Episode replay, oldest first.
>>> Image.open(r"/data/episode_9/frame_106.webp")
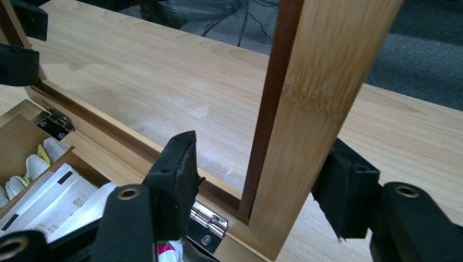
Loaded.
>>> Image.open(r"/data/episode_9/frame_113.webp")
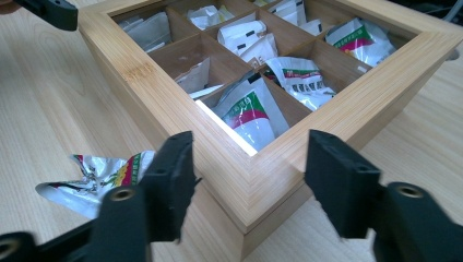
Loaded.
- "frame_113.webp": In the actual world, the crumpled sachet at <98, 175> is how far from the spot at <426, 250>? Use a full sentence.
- The distance separating the crumpled sachet at <98, 175> and the spot at <426, 250> is roughly 21 cm.
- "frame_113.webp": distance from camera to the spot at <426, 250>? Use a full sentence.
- The spot at <426, 250> lies at roughly 5 cm from the camera.
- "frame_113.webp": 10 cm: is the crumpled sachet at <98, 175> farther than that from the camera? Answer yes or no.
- Yes.
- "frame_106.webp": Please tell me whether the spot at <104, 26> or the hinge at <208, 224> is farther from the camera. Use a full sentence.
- Of the two, the spot at <104, 26> and the hinge at <208, 224>, the farther is the spot at <104, 26>.
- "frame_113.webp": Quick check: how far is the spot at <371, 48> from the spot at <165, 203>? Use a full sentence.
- The 3D distance between the spot at <371, 48> and the spot at <165, 203> comes to 23 cm.
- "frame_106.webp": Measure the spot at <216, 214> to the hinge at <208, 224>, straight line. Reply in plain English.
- Straight-line distance, the spot at <216, 214> to the hinge at <208, 224>: 1 cm.
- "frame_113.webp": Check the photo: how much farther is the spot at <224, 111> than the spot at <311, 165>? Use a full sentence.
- The spot at <224, 111> is farther from the camera than the spot at <311, 165> by 7 cm.
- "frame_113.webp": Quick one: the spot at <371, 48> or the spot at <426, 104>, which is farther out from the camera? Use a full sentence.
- Seen from the camera, of the spot at <426, 104> and the spot at <371, 48> the further one is the spot at <426, 104>.
